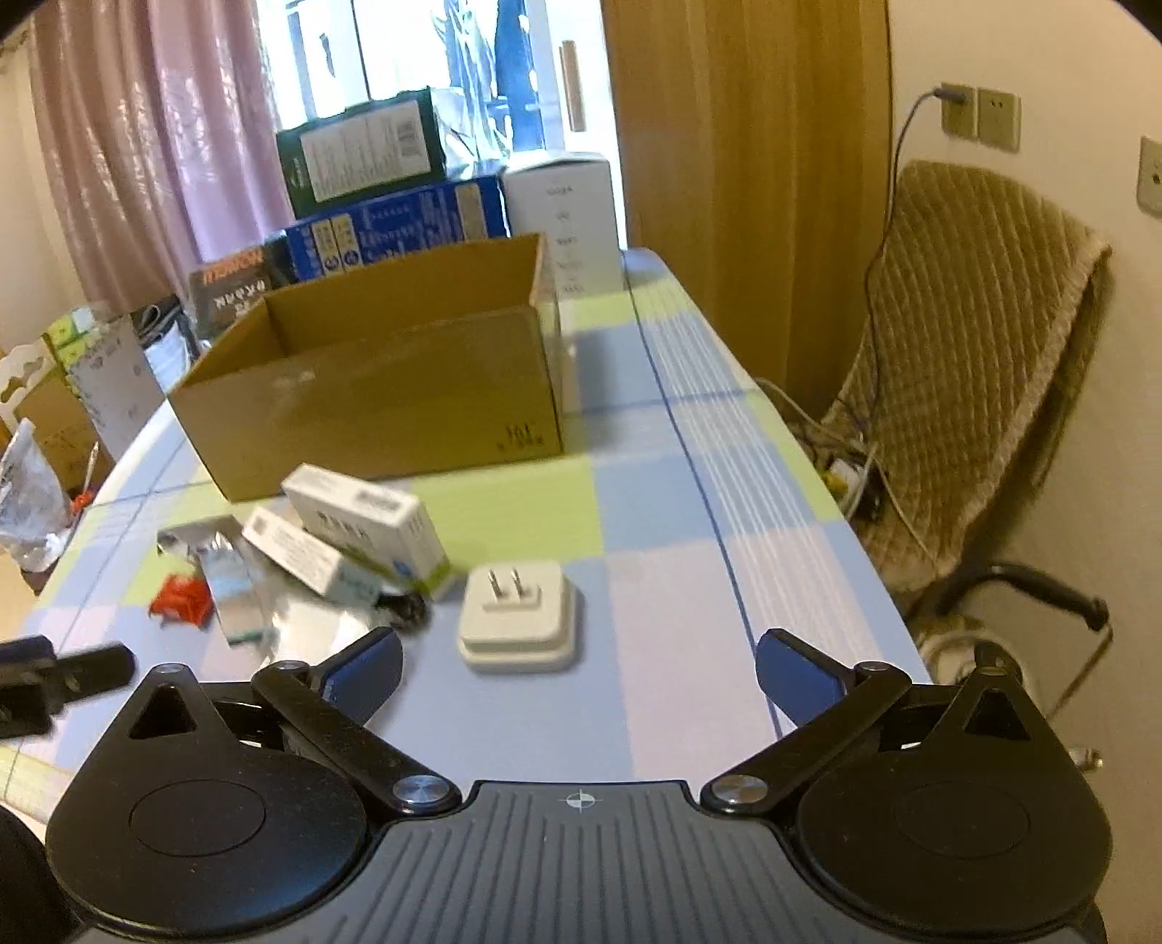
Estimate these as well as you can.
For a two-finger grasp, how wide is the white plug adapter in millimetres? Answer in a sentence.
Edge to edge, the white plug adapter spans 63 mm.

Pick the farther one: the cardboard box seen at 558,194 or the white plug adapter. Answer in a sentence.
In this photo, of the cardboard box seen at 558,194 and the white plug adapter, the more distant one is the cardboard box.

